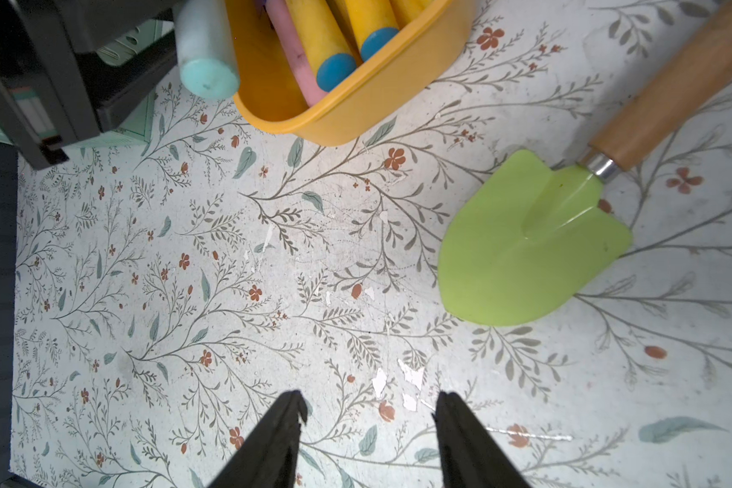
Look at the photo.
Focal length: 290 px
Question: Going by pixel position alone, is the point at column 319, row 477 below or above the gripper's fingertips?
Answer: below

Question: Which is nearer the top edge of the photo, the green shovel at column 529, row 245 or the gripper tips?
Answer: the green shovel at column 529, row 245

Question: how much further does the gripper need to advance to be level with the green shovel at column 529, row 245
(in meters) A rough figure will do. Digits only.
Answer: 0.09

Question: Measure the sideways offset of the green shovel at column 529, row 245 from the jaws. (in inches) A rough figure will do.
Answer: 4 to the right

